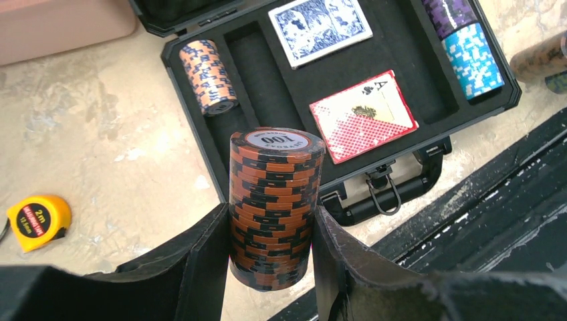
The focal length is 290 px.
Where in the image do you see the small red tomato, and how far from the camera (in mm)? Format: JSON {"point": null, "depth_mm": null}
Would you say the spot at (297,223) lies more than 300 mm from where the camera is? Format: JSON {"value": false}
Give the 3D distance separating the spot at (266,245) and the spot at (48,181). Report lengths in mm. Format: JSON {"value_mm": 368}
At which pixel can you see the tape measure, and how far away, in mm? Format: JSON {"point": [36, 221], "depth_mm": 327}
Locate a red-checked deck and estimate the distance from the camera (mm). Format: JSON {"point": [363, 114], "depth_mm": 287}
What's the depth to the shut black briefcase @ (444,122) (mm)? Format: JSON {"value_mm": null}
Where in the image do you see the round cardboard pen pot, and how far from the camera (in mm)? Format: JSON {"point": null, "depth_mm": null}
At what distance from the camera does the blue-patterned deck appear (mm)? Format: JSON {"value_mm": 294}
